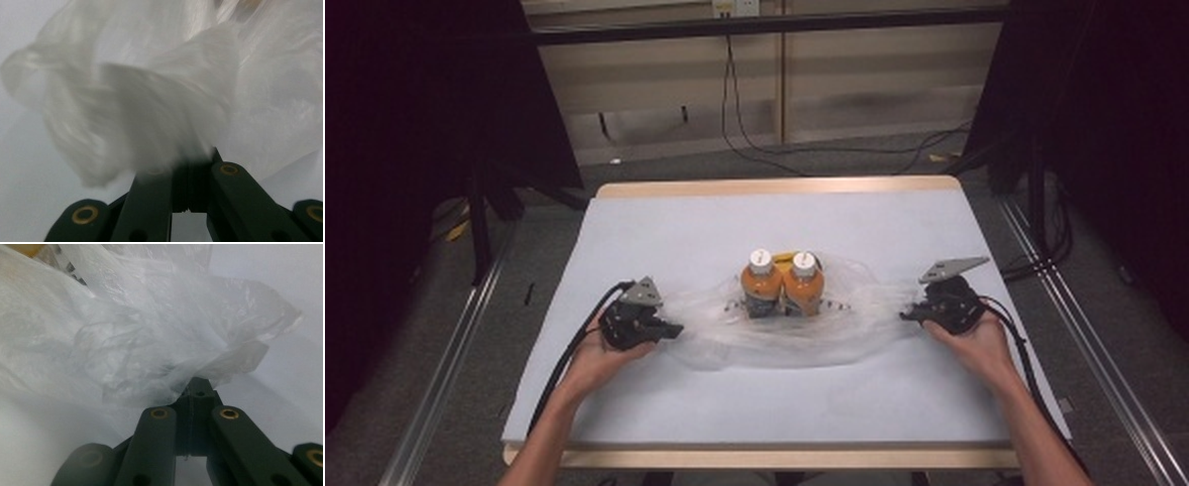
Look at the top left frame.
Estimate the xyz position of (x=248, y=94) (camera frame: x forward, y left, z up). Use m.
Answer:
(0.132, -0.052, 0.016)

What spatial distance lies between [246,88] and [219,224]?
0.09 meters

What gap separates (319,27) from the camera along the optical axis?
138 mm

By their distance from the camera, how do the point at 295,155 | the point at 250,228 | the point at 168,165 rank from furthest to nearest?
the point at 295,155, the point at 168,165, the point at 250,228

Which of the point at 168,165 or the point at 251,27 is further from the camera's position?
the point at 251,27

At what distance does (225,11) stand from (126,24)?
0.203 ft

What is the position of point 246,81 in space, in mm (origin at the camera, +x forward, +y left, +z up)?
(132, -51, 24)

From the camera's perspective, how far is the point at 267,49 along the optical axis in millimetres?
134

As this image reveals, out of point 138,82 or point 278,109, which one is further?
point 278,109

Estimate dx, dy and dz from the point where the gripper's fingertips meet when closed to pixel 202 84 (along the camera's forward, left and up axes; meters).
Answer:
(0.007, -0.014, 0.028)

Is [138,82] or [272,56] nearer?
[138,82]

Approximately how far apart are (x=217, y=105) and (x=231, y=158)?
0.03 metres

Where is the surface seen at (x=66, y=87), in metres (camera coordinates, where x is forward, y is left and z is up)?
(0.123, 0.054, 0.019)

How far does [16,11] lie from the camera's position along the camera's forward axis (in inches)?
6.09

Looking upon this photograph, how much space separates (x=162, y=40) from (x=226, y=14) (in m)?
0.04

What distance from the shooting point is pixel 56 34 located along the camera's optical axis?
0.14 m

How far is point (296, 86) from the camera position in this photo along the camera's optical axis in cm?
13.3

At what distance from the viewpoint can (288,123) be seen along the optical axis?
0.433 feet

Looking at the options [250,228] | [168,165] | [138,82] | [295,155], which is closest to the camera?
[250,228]

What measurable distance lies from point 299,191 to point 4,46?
8.36 inches

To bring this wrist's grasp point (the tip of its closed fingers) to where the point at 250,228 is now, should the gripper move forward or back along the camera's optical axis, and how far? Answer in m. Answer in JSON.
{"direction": "back", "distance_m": 0.064}

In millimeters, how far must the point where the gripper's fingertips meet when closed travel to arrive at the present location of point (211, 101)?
28

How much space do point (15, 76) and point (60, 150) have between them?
0.177 ft

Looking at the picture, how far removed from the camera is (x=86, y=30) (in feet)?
0.46

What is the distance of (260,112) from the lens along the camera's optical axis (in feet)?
0.44

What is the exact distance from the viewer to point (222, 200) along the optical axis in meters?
0.06

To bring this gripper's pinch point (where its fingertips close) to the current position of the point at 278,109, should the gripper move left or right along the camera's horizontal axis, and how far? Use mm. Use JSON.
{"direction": "right", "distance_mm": 63}
